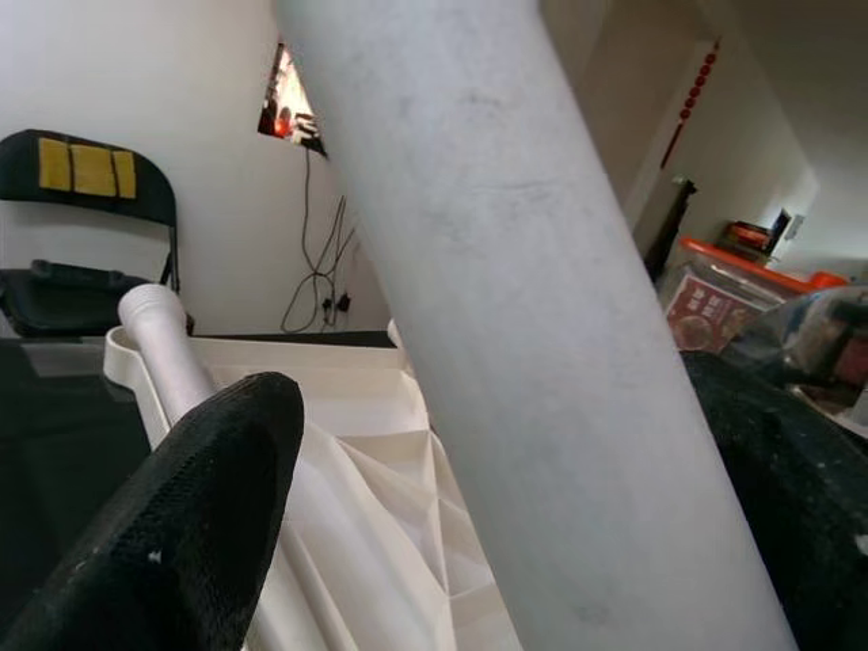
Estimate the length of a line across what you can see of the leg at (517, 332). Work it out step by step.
Actual size ≈ 3.2 cm
Edges: (417, 373), (648, 280)
Size in pixels = √((648 − 417)² + (373 − 280)²) = 249 px
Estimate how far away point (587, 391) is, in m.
0.060
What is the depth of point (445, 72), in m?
0.062
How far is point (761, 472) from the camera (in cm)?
6.8
